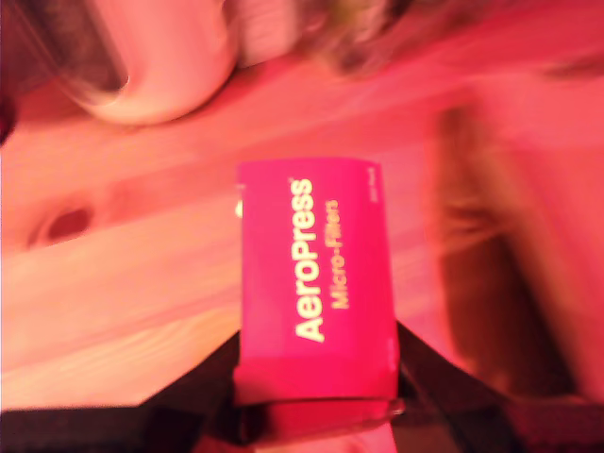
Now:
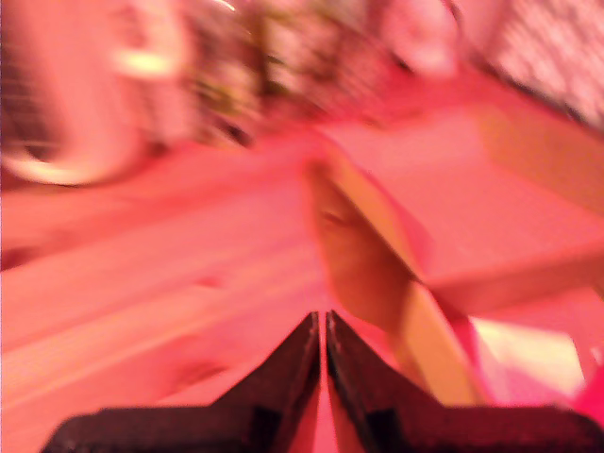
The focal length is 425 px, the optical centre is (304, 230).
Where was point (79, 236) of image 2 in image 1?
[152, 197]
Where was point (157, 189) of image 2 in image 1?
[245, 135]
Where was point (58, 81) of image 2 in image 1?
out of view
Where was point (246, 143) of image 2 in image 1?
[364, 72]
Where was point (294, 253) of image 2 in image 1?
[415, 267]
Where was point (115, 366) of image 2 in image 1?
hidden
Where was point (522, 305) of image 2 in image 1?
out of view
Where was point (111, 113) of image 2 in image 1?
[191, 32]
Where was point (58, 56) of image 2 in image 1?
out of view
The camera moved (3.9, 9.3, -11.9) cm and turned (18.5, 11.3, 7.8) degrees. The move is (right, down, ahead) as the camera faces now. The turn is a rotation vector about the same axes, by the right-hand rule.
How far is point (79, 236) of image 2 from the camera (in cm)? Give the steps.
Match in image 1: (152, 197)
Lens distortion: small
Corrected for the turn = (152, 197) rotated by (-18.5, -11.3, -7.8) degrees = (47, 371)
Parallax in y = 371 − 236 = 135 px
Pixels from centre = 371 − 230 = 141 px
Depth = (focal length × move down − pixels from centre × move ahead) ÷ parallax = (425 × 9.3 − 141 × (-11.9)) ÷ 135 = (3952.5 − (-1677.9)) ÷ 135 = 5630.4 ÷ 135 = 41.7 cm
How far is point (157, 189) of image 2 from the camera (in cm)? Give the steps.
Match in image 1: (245, 135)
Lens distortion: small
Corrected for the turn = (245, 135) rotated by (-18.5, -11.3, -7.8) degrees = (154, 288)
Parallax in y = 288 − 189 = 99 px
Pixels from centre = 288 − 230 = 58 px
Depth = (focal length × move down − pixels from centre × move ahead) ÷ parallax = (425 × 9.3 − 58 × (-11.9)) ÷ 99 = (3952.5 − (-690.2)) ÷ 99 = 4642.7 ÷ 99 = 46.9 cm
